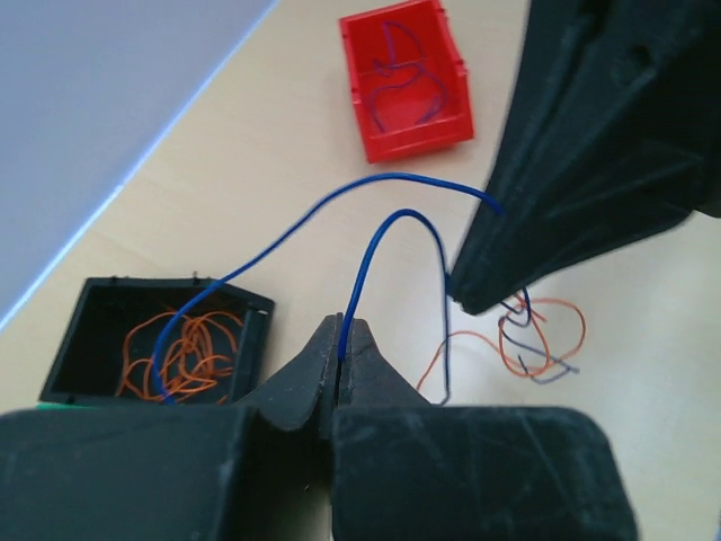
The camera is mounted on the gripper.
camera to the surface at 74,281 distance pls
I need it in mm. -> 528 mm
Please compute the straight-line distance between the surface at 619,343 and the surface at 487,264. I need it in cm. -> 32.0 cm
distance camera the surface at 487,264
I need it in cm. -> 13.4 cm
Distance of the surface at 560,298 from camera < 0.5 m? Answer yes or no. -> Yes
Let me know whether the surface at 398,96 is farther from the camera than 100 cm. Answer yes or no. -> No
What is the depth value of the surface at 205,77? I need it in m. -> 0.637 m
